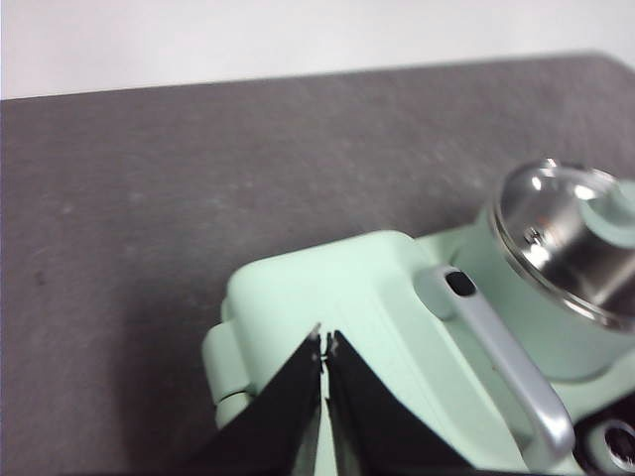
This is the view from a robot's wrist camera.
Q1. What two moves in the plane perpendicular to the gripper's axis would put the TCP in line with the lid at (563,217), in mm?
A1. Right by 206 millimeters; down by 50 millimeters

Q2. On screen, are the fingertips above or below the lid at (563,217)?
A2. Below

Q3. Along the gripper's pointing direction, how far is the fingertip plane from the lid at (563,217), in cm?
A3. About 27.0 centimeters

